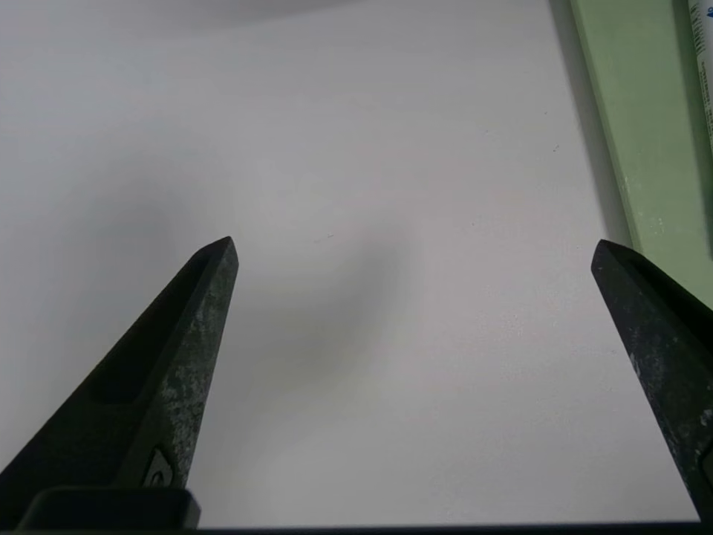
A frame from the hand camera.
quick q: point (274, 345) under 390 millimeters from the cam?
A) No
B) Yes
B
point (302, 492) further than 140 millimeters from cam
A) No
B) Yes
B
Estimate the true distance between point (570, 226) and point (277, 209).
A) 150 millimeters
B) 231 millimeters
A
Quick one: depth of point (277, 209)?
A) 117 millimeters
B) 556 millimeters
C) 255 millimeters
C
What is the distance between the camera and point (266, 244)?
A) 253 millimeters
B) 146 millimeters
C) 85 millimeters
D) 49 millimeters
A
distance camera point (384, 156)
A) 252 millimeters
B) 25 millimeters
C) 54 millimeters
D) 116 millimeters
A
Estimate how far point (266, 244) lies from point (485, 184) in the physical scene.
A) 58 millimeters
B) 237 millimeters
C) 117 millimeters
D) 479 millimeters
C
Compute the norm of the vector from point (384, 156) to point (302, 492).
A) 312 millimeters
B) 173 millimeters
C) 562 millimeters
B
